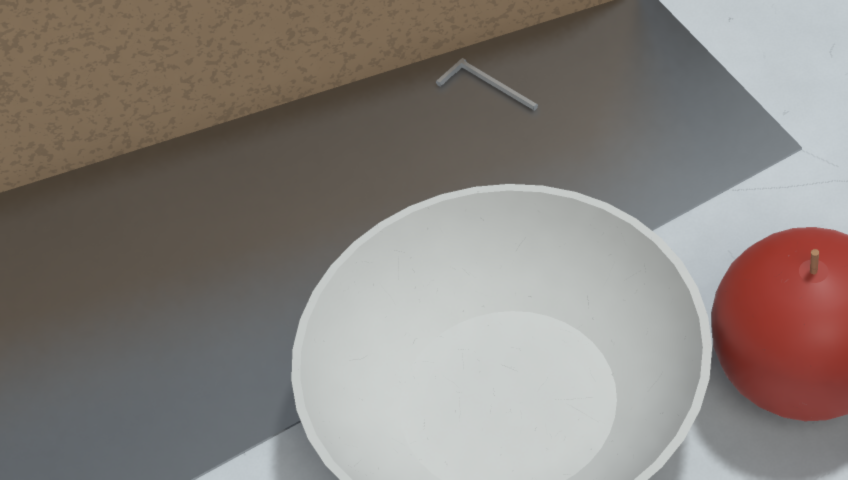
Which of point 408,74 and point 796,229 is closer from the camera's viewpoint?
point 796,229

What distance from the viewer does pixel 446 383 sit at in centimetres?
63.7

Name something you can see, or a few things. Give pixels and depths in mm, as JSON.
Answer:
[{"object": "bowl", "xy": [502, 343], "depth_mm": 644}]

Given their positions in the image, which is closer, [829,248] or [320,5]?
[829,248]

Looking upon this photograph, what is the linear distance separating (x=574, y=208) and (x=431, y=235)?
52 mm

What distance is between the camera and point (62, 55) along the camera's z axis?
0.678 metres

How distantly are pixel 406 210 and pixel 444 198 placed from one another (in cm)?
1.4

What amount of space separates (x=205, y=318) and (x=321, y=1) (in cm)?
13.0

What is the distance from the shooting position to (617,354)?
2.073ft

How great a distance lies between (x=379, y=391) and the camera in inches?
24.90

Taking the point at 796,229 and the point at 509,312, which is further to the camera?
the point at 509,312

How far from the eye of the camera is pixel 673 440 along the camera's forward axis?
0.574 meters

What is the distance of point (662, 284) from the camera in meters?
0.621

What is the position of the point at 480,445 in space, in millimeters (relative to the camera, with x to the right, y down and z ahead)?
(19, 71, 620)

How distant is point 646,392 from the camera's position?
615 mm

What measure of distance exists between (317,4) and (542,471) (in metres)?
0.207

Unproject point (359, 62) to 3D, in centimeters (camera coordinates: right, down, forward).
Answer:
(-2.6, -7.2, 72.8)

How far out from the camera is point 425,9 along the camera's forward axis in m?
0.716
